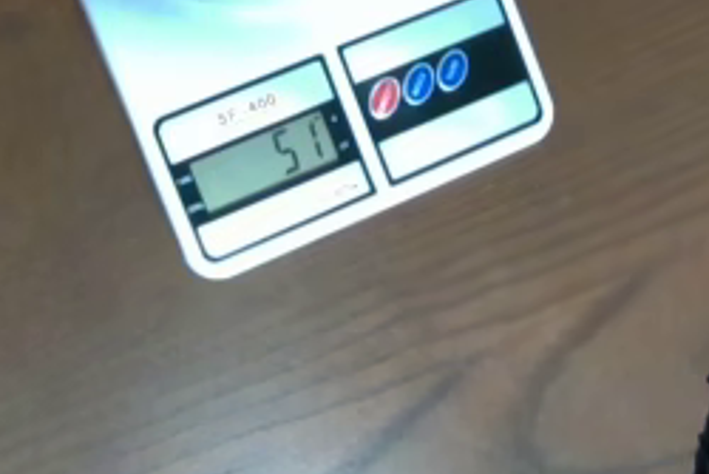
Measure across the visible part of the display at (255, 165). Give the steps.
True size ≈ 5.1 cm
Edges: (201, 188), (329, 135)
Size in the image = √((329 - 201)² + (188 - 135)²) = 139 px
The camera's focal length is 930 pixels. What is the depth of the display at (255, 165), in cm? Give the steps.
Distance = focal length × true size / size in the image = 930 × 5.1 / 139 = 34.1 cm
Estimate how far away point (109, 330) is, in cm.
33.5
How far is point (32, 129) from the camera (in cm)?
34.1
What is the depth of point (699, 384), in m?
0.366
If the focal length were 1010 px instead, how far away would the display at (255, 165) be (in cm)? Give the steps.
Distance = focal length × true size / size in the image = 1010 × 5.1 / 139 = 37.1 cm
